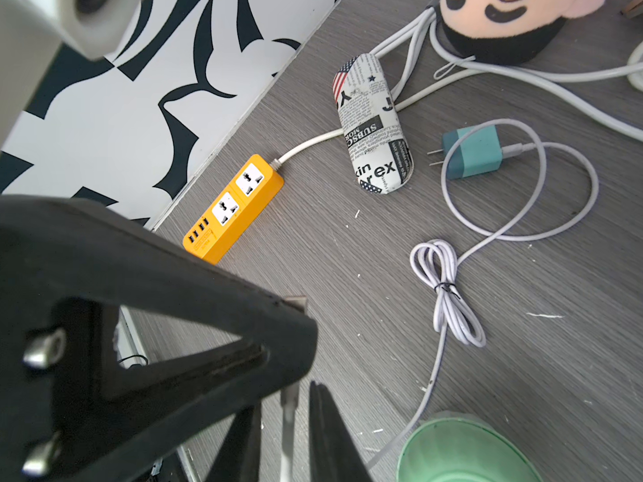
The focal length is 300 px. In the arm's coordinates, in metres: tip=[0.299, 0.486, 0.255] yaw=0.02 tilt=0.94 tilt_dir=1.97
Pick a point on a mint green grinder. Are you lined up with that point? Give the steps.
Mint green grinder: pixel (457, 455)
Where the gripper would land if it went straight down: (293, 397)
Error right in the image ≈ 0.041 m
Error up in the image ≈ -0.037 m
Image right, in the arm's axes = (cos(yaw), sin(yaw)) = (cos(0.02), sin(0.02)) = (1.000, 0.020)
Image up, in the arm's axes = (-sin(yaw), cos(yaw)) = (-0.020, 1.000)
Move = error right · image right + error up · image up = 0.041 · (1.000, 0.020) + (-0.037) · (-0.020, 1.000) = (0.042, -0.036) m
New position = tip + move = (0.299, 0.486) + (0.042, -0.036) = (0.341, 0.450) m
Length of the move = √(0.042² + (-0.036)²) = 0.055 m
Lined up (within 0.02 m)? 0.055 ≥ 0.02, so no
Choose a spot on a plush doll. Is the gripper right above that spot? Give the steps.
Plush doll: pixel (508, 2)
Where the gripper would land if it went straight down: (293, 397)
Error right in the image ≈ 0.135 m
Error up in the image ≈ 0.277 m
Image right, in the arm's axes = (cos(yaw), sin(yaw)) = (cos(0.02), sin(0.02)) = (1.000, 0.020)
Image up, in the arm's axes = (-sin(yaw), cos(yaw)) = (-0.020, 1.000)
Move = error right · image right + error up · image up = 0.135 · (1.000, 0.020) + 0.277 · (-0.020, 1.000) = (0.129, 0.280) m
New position = tip + move = (0.299, 0.486) + (0.129, 0.280) = (0.428, 0.766) m
Length of the move = √(0.129² + 0.280²) = 0.308 m
Lined up (within 0.02 m)? 0.308 ≥ 0.02, so no
